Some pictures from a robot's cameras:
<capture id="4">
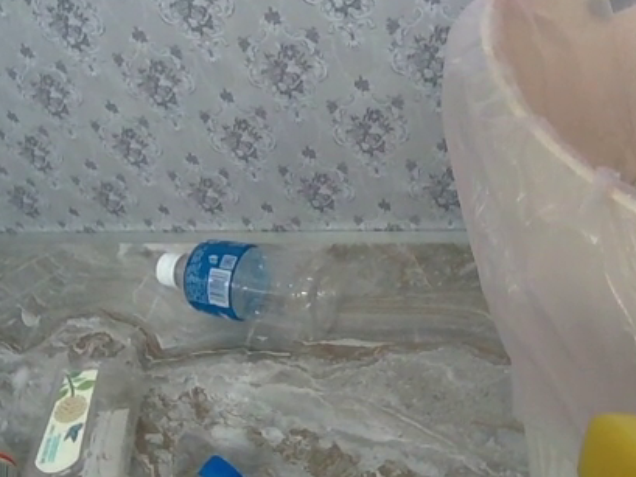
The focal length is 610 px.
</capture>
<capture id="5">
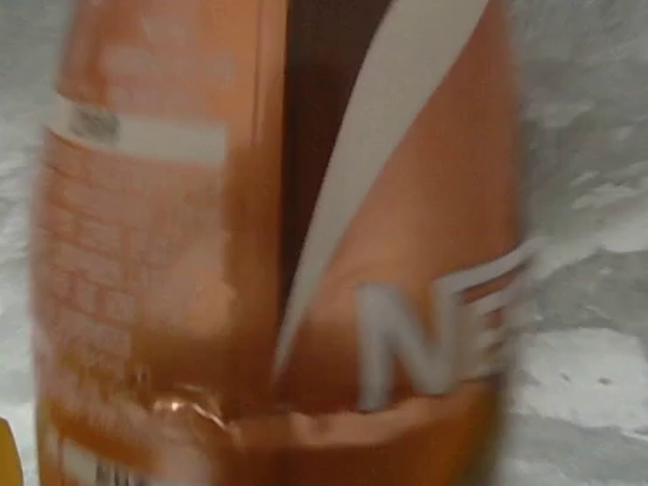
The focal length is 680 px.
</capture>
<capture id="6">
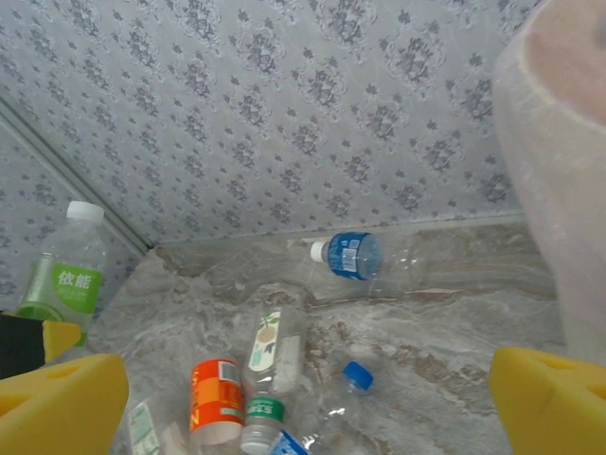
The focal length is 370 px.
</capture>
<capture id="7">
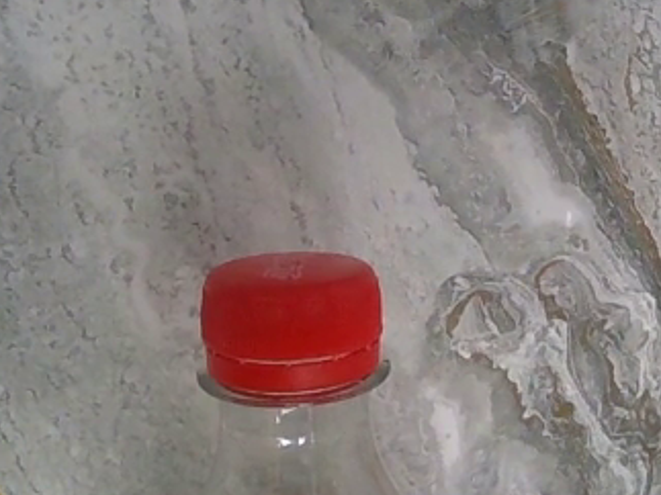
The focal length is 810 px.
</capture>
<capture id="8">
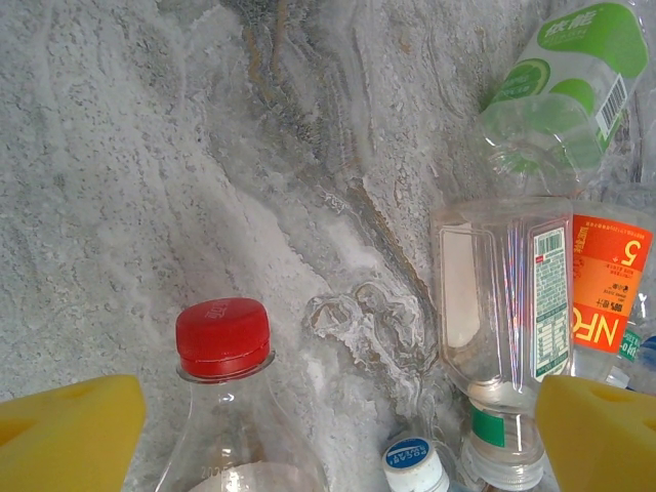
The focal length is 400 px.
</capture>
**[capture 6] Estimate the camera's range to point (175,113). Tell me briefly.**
22.7in from the camera.

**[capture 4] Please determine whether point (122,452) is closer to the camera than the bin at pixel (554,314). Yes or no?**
No.

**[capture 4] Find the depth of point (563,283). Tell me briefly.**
Around 5.8in.

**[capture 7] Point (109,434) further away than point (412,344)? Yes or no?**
No.

